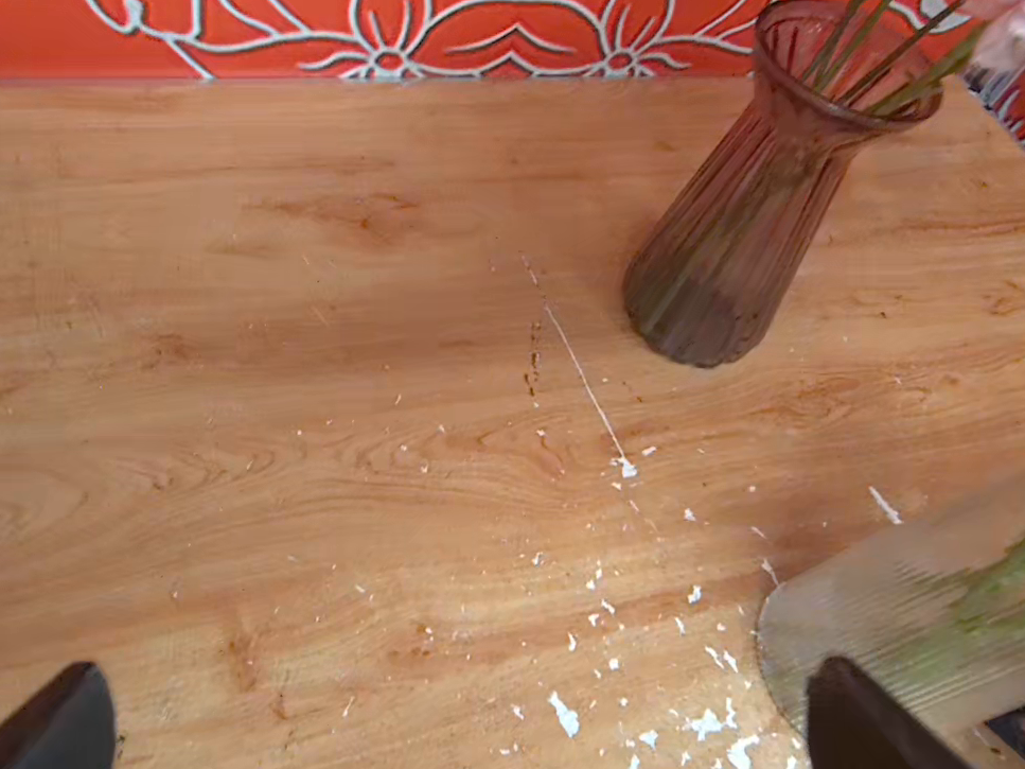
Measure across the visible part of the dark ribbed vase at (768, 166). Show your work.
Real size ~ 20.7 cm
Endpoints: (640, 335), (854, 54)
Apparent size = sqrt((854 - 640)**2 + (335 - 54)**2) = 353 px
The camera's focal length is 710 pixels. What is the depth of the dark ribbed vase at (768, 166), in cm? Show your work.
Distance = focal length * real size / apparent size = 710 * 20.7 / 353 = 41.6 cm
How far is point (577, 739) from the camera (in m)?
0.36
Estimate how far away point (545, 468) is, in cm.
44.3
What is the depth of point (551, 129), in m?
0.64
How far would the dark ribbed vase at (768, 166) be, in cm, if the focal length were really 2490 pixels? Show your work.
Distance = focal length * real size / apparent size = 2490 * 20.7 / 353 = 146.0 cm
